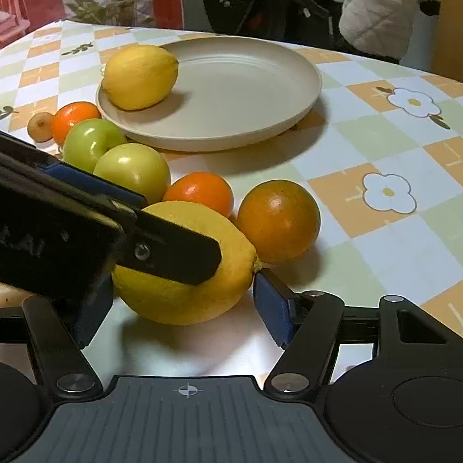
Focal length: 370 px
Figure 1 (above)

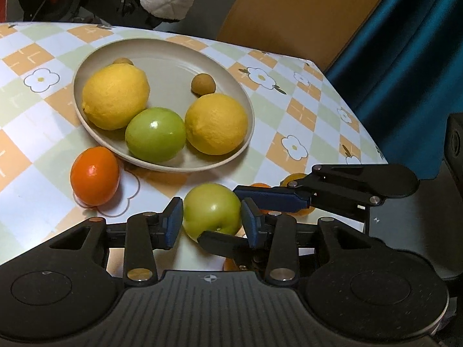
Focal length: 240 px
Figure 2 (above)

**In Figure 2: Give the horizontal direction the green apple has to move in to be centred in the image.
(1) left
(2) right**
2

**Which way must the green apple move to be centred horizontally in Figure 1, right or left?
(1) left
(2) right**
2

